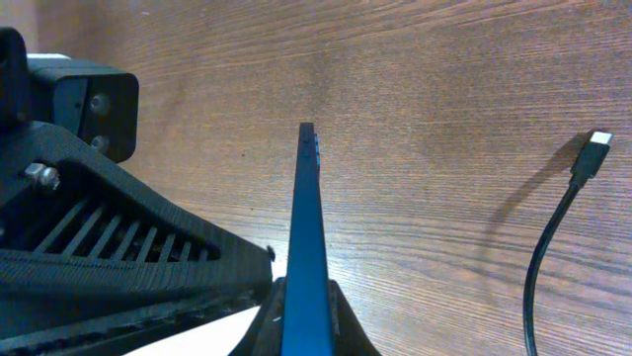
**Question:** Give the depth of the charger near [597, 144] relative to the camera. Use a full sentence.
**Answer:** The camera sees the charger near [597, 144] at a depth of 167 mm.

**Question:** Depth comparison between the table near [444, 79] and the point at [608, 202]: which is farther? Use a full sentence.
**Answer:** In this photo, of the table near [444, 79] and the point at [608, 202], the more distant one is the table near [444, 79].

**Question:** Estimate the distance that separates the point at [254, 285] and the charger near [597, 144]. Use a full sentence.
**Answer:** Going straight from the point at [254, 285] to the charger near [597, 144] covers 190 mm.

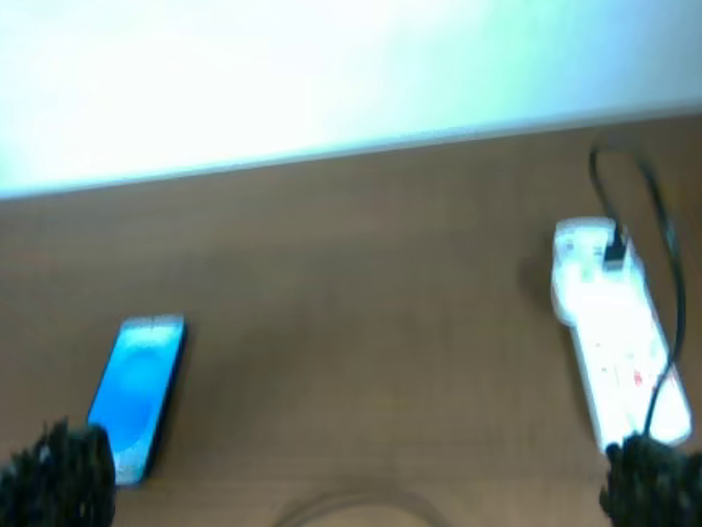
**Question:** Give the depth of the point at [389, 304] relative to the camera. Use a full sentence.
**Answer:** The camera sees the point at [389, 304] at a depth of 515 mm.

**Question:** Depth comparison between the socket near [618, 337] and the point at [233, 319]: which is farther? Use a full sentence.
**Answer:** In this photo, of the socket near [618, 337] and the point at [233, 319], the more distant one is the point at [233, 319].

**Question:** Estimate the distance that separates the socket near [618, 337] and the point at [62, 340]. Use a full sentence.
**Answer:** Going straight from the socket near [618, 337] to the point at [62, 340] covers 540 mm.

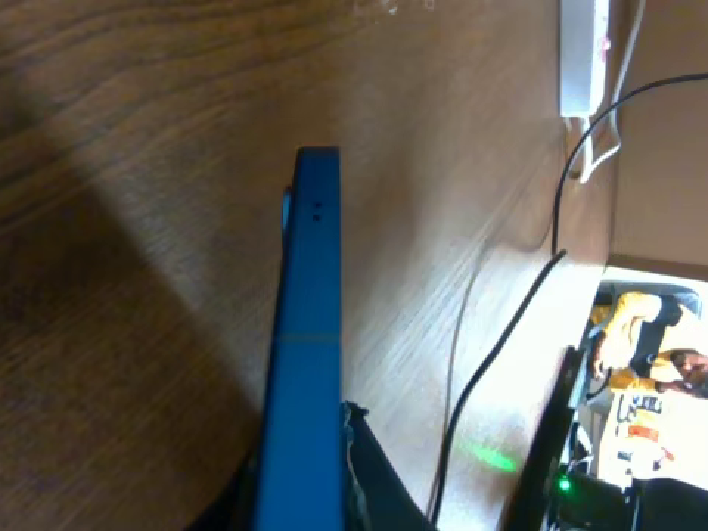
**Question:** Give the depth of the point at [140, 462] relative to the camera. Use a full sentence.
**Answer:** The camera sees the point at [140, 462] at a depth of 118 mm.

**Question:** Depth comparison between the point at [514, 477] and the point at [503, 25]: which is farther? Use a full sentence.
**Answer:** In this photo, of the point at [514, 477] and the point at [503, 25], the more distant one is the point at [514, 477].

**Question:** Estimate the distance that separates the point at [123, 468] and the point at [201, 216]. Use a full sentence.
**Answer:** Going straight from the point at [123, 468] to the point at [201, 216] covers 66 mm.

